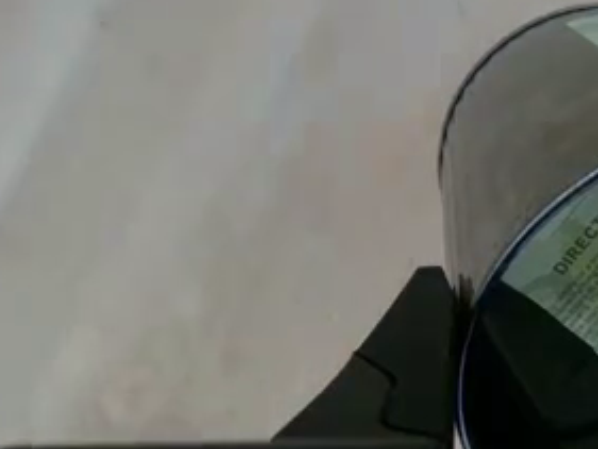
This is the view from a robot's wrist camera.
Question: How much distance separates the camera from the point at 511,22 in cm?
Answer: 29.7 cm

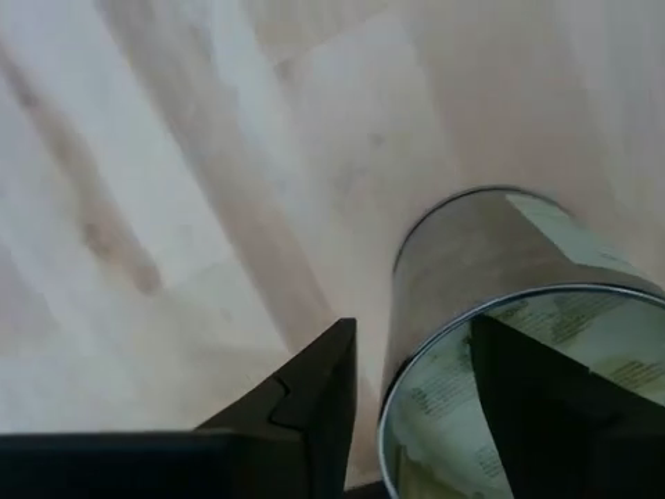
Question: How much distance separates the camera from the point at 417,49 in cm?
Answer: 15.0 cm

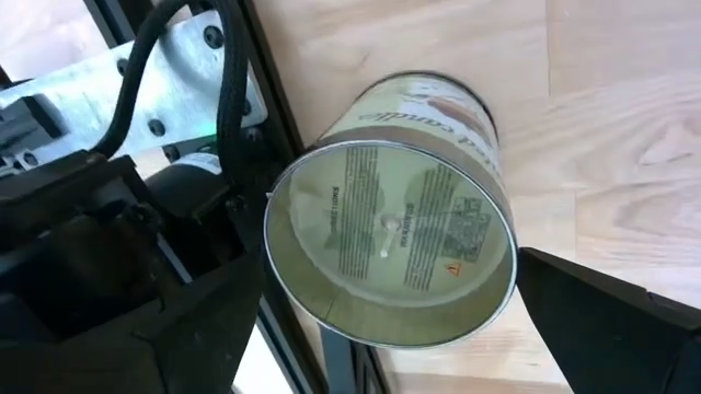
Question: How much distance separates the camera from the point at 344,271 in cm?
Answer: 13.6 cm

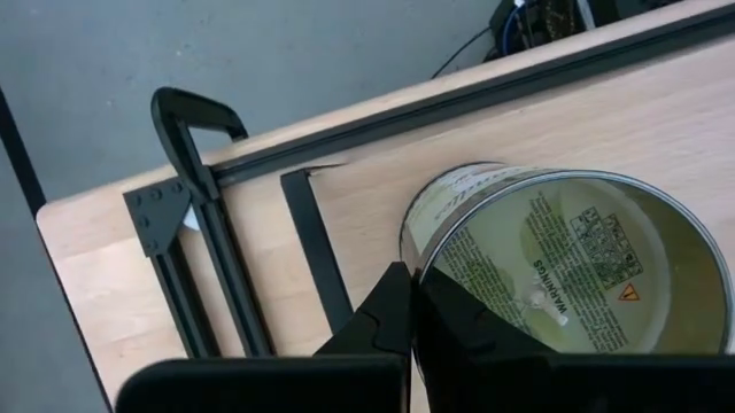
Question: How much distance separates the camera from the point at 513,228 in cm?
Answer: 12.5 cm

